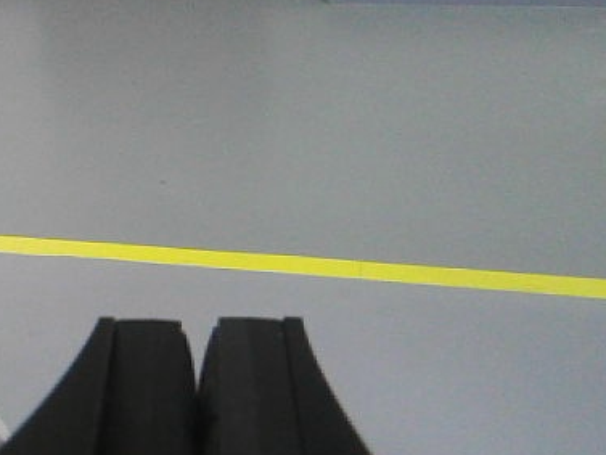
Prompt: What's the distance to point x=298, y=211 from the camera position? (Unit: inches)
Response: 67.5 inches

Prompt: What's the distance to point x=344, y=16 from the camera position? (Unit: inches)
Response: 103.5 inches

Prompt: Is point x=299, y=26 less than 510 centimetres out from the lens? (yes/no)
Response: yes

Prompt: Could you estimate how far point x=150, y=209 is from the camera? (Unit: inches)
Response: 67.6 inches

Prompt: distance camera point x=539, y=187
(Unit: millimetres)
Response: 1802 millimetres

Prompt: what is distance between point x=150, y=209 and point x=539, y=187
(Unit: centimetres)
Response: 84.4 centimetres

